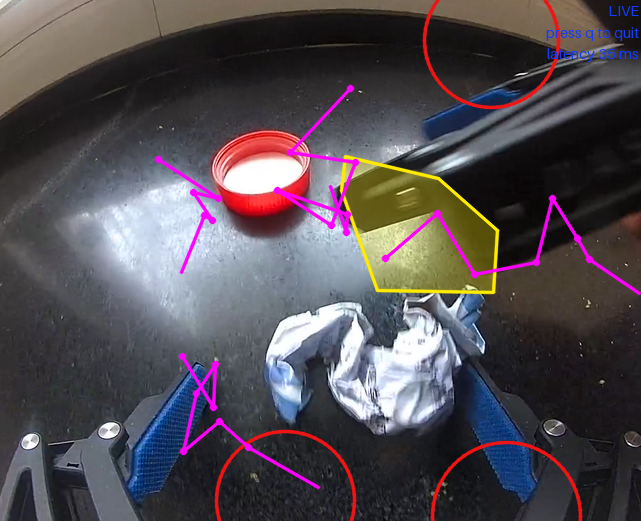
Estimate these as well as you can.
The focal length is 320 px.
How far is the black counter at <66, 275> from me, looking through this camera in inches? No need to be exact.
Roughly 5 inches
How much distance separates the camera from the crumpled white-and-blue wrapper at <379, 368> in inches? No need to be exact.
Roughly 4 inches
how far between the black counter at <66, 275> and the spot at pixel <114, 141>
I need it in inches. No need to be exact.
Roughly 5 inches
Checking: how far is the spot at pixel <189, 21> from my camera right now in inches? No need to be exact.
Roughly 9 inches
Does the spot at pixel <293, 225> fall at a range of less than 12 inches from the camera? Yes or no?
Yes
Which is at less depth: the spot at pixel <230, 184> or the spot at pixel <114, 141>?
The spot at pixel <230, 184>
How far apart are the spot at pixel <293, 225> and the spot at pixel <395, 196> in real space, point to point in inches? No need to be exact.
Roughly 3 inches
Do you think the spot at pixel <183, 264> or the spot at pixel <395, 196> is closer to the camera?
The spot at pixel <395, 196>
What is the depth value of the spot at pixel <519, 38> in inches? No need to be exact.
Roughly 11 inches
